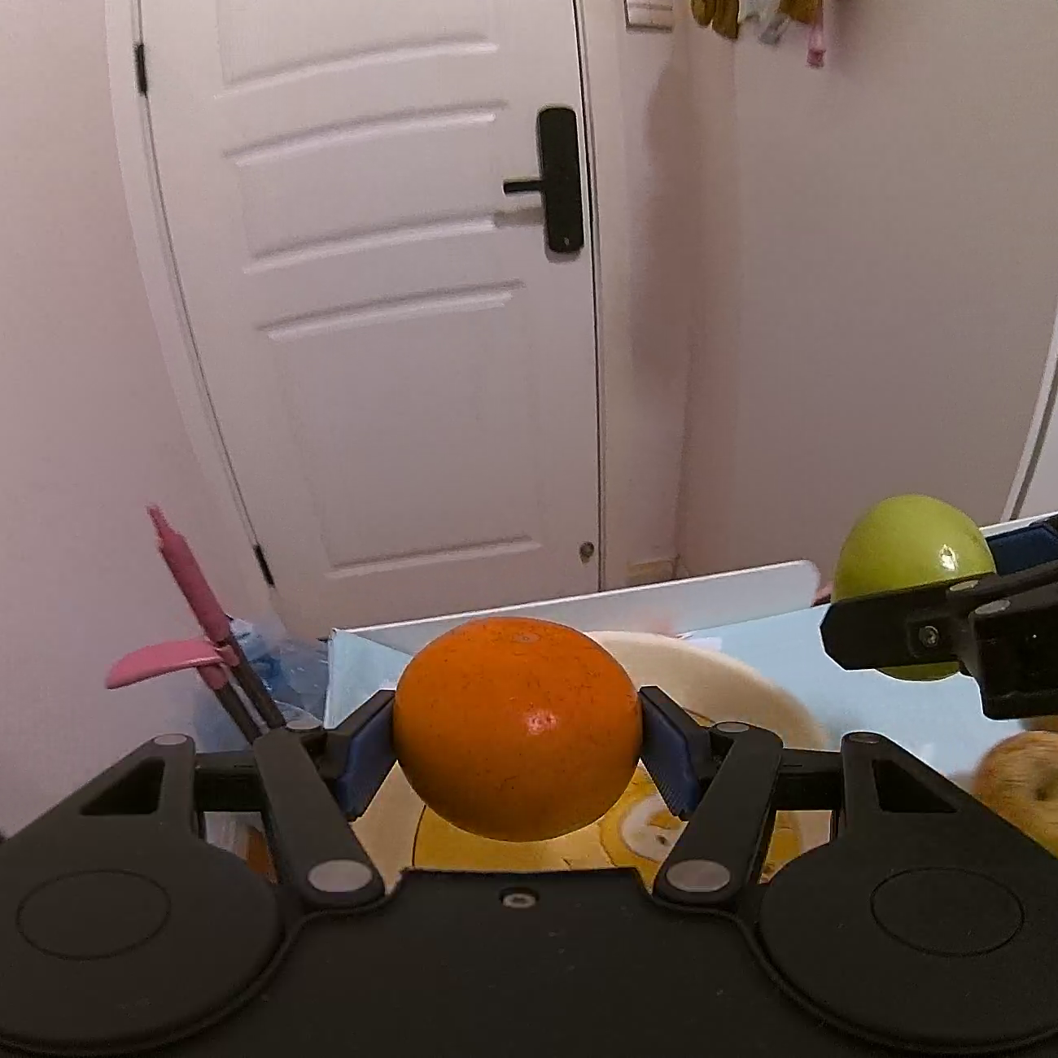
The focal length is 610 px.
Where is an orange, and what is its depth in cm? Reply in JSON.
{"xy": [516, 718], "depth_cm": 11.7}
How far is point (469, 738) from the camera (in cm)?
11.8
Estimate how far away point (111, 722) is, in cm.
69.7
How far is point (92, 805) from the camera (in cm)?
6.8
